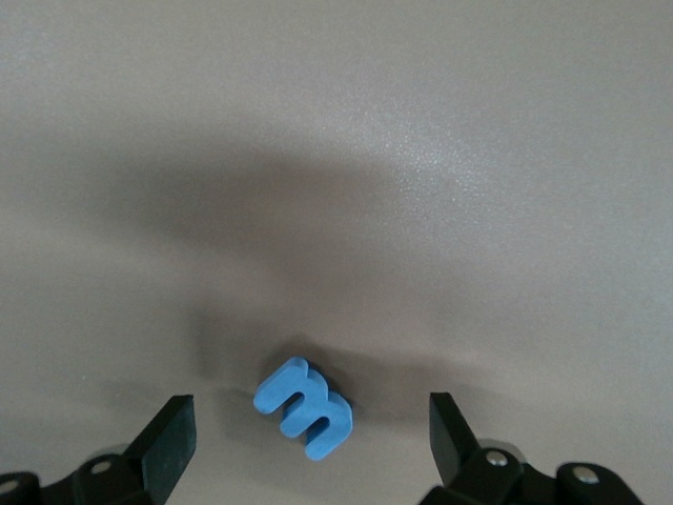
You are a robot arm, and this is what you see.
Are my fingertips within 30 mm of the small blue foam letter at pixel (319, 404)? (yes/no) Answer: Yes.
